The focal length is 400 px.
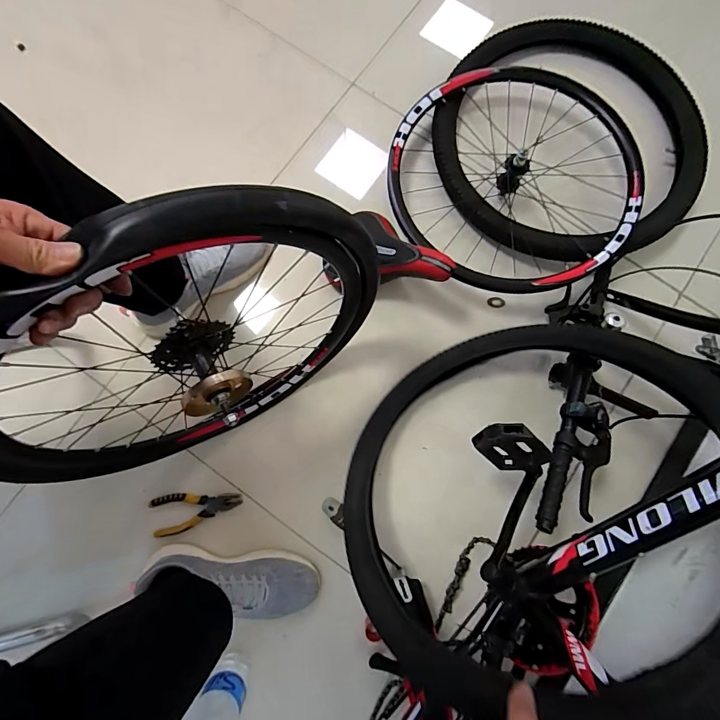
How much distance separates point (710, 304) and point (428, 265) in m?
0.561

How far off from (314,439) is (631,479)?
59.1 centimetres

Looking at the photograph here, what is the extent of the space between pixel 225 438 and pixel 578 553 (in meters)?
0.591

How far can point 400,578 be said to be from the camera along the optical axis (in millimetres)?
679

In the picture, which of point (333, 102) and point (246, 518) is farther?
point (333, 102)

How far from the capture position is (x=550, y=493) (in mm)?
541

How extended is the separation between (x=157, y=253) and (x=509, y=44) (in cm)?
88.4

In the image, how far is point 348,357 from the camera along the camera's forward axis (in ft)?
2.527

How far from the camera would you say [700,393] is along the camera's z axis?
49.0 centimetres

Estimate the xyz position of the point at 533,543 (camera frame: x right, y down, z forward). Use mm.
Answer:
(283, 299, 653)

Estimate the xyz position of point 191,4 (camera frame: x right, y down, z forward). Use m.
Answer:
(-0.372, -0.783, 0.883)

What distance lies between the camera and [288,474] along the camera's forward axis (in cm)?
72.2

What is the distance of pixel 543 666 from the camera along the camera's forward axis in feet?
1.755

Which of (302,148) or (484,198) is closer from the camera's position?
(484,198)

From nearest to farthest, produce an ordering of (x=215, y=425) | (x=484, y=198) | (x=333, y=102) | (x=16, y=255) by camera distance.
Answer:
(x=16, y=255) → (x=215, y=425) → (x=484, y=198) → (x=333, y=102)

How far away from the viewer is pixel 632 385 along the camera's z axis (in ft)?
2.460

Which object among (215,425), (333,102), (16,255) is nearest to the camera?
(16,255)

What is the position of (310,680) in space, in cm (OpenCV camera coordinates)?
(-8.1, 52.2, 65.1)

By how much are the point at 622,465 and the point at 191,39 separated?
1.216 metres

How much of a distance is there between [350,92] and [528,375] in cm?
68.6

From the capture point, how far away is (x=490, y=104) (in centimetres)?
84.2

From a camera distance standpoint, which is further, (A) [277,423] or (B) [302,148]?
(B) [302,148]

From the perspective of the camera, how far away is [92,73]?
917mm
